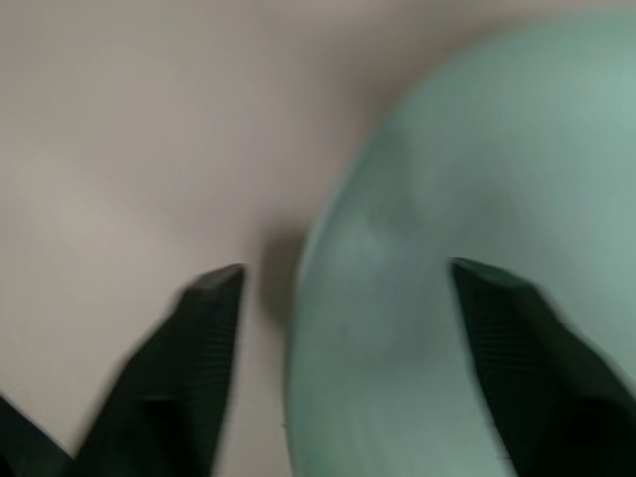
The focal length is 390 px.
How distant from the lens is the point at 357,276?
0.106 meters

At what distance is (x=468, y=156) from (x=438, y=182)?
1.2 cm

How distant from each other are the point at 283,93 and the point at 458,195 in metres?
0.059

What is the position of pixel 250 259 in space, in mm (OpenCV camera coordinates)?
(-17, 6, 111)

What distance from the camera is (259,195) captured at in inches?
4.43

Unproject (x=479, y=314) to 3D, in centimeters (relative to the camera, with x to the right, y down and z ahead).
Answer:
(3.7, 1.7, 8.6)

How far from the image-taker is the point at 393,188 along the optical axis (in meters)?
0.111

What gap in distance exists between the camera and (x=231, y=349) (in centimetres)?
8.5

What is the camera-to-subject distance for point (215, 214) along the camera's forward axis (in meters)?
0.114

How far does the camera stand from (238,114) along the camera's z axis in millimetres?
115

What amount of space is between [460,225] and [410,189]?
0.057 feet

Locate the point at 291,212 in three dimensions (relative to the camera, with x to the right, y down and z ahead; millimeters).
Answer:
(-6, -8, 115)

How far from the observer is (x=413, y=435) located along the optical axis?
103 mm

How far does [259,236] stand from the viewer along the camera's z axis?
113mm

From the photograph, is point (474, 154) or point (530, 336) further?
point (474, 154)

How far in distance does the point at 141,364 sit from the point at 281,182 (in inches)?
2.46

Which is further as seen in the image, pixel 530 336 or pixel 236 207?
pixel 236 207

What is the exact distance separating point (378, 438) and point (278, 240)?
0.060 meters

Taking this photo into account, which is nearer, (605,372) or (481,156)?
(605,372)

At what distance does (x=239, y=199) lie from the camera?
0.115 meters
